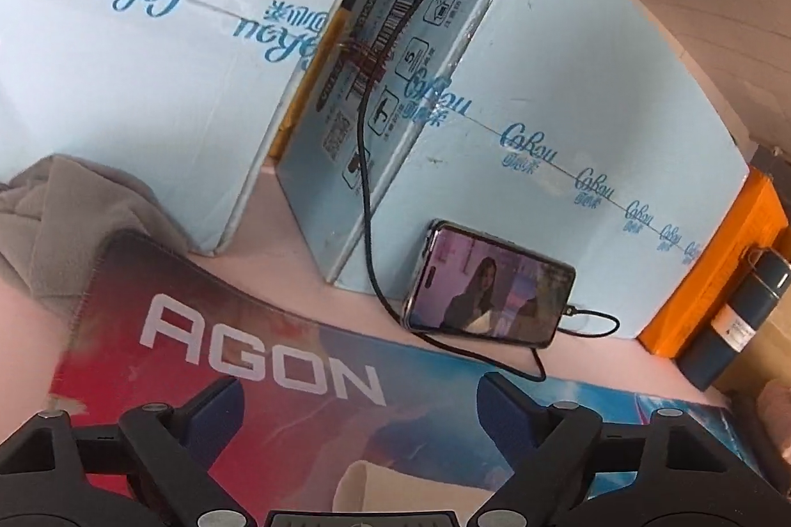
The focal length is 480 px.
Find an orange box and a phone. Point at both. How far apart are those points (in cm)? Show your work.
Orange box: pixel (754, 220), depth ~ 48.0 cm
Phone: pixel (481, 286), depth ~ 33.6 cm
Difference in the image plane ~ 44.3 cm
Depth difference = 48.0 - 33.6 = 14.4 cm
Distance = sqrt(difference in the image plane**2 + depth difference**2) = sqrt(44.3**2 + 14.4**2) = 46.6 cm
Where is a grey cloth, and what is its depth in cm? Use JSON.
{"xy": [47, 226], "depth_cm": 19.4}
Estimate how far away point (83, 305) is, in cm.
17.9
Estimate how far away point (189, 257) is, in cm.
27.2
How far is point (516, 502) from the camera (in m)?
0.06
